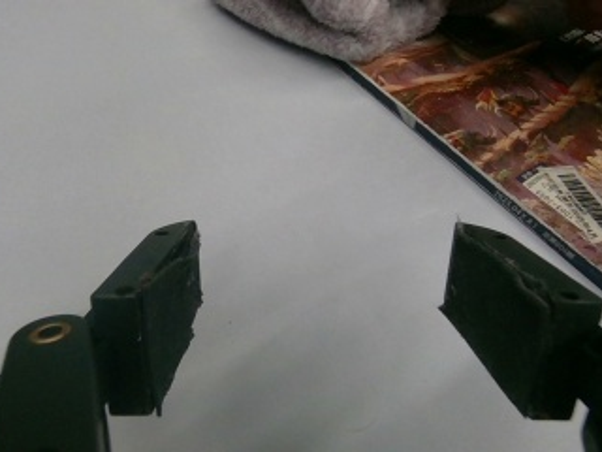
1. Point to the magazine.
(x=565, y=132)
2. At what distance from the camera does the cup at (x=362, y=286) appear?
I'd need a view that shows the cup, and this one doesn't.
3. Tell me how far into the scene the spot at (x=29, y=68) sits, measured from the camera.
About 19.5 cm.
